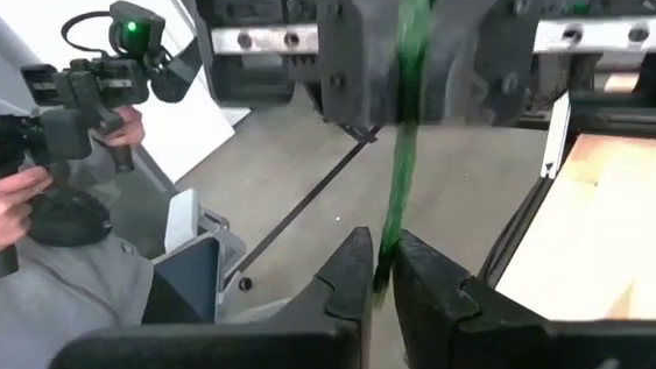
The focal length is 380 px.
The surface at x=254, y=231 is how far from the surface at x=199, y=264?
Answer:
roughly 92 cm
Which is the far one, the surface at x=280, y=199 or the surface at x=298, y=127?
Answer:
the surface at x=298, y=127
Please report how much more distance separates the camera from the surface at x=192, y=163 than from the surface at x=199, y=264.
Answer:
roughly 189 cm
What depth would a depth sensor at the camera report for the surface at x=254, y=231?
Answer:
roughly 213 cm
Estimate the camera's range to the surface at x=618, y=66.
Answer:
roughly 12 cm
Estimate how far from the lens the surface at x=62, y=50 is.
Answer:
roughly 239 cm
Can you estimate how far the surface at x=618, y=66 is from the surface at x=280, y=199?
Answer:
roughly 219 cm
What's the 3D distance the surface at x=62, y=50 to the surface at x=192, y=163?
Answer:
roughly 111 cm
